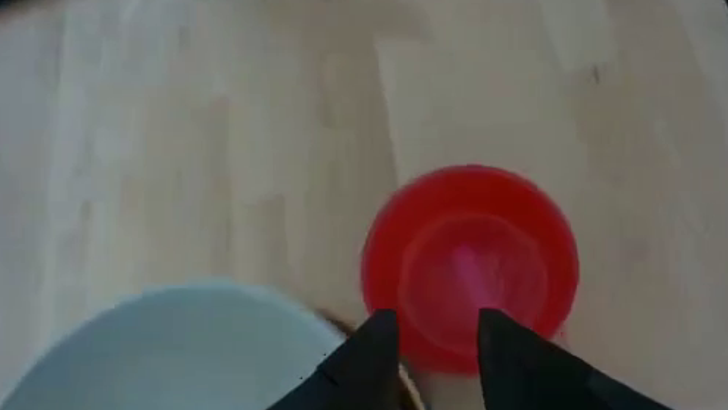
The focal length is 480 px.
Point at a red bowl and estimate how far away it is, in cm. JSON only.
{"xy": [470, 246], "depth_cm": 31.2}
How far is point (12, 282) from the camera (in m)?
0.389
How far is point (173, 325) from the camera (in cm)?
19.2
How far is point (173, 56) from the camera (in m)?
0.427
